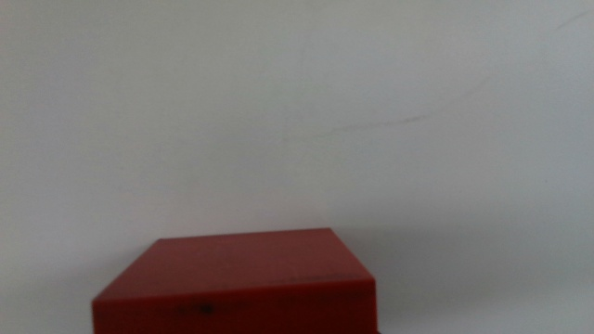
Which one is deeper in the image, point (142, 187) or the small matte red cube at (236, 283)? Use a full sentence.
Of the small matte red cube at (236, 283) and point (142, 187), the one with the larger depth is point (142, 187).
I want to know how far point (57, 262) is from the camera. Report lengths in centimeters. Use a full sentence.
Point (57, 262) is at a depth of 13.1 centimeters.
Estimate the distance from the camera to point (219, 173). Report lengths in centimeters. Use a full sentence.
Point (219, 173) lies at roughly 12.6 centimeters from the camera.
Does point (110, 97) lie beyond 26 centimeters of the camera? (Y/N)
N.
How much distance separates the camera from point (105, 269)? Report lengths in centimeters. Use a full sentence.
Point (105, 269) is at a depth of 13.1 centimeters.
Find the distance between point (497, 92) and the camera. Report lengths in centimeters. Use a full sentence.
The camera depth at point (497, 92) is 12.0 centimeters.
